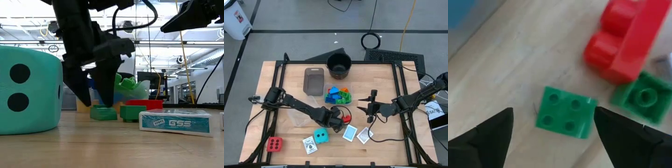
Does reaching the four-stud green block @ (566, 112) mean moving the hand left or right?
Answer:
Right
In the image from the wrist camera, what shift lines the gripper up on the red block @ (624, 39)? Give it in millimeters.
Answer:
45 millimeters right and 50 millimeters up
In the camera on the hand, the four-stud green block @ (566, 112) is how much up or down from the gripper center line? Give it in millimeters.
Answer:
1 millimeter down
